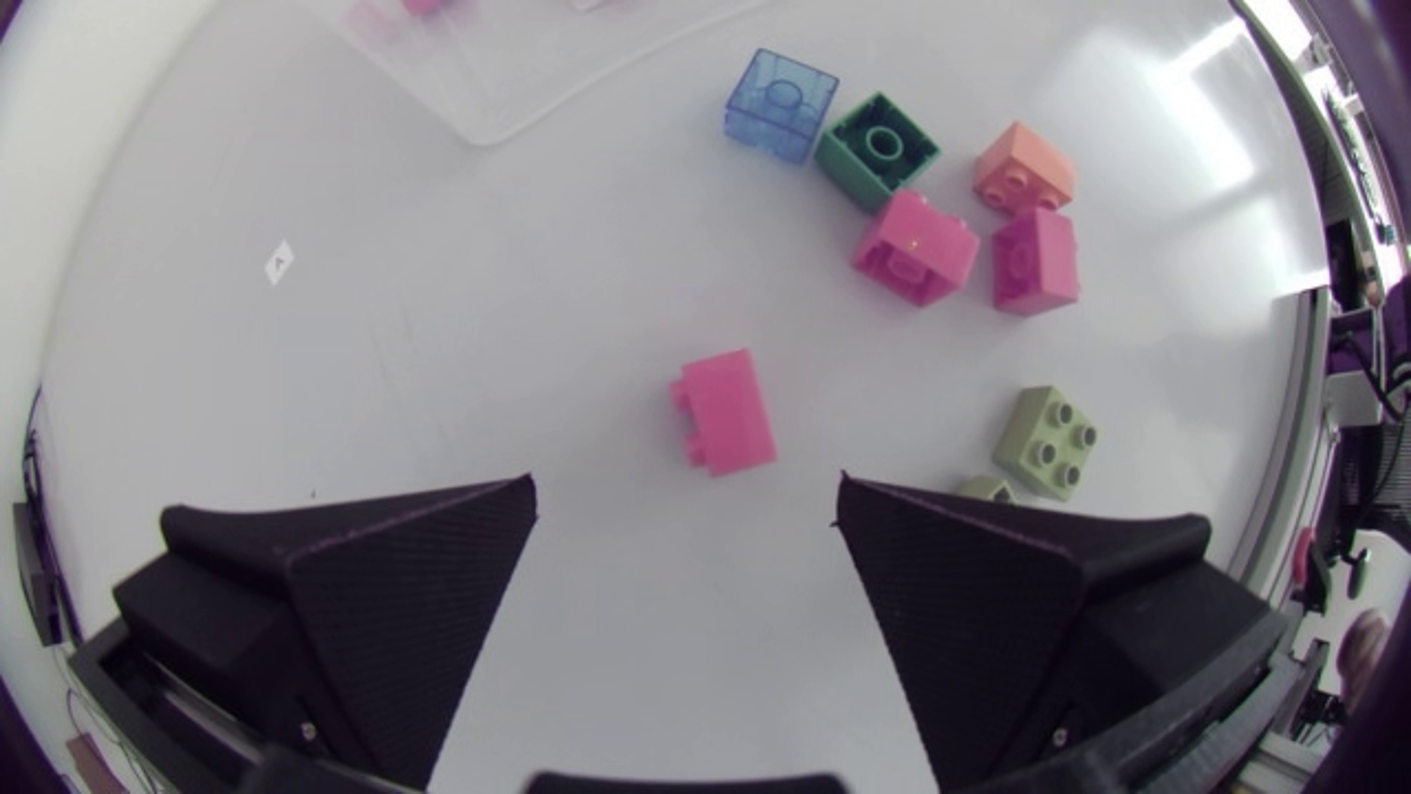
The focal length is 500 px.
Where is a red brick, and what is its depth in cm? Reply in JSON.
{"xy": [724, 413], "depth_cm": 13.2}
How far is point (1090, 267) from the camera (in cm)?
16.4
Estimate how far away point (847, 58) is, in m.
0.175
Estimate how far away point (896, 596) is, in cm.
7.9
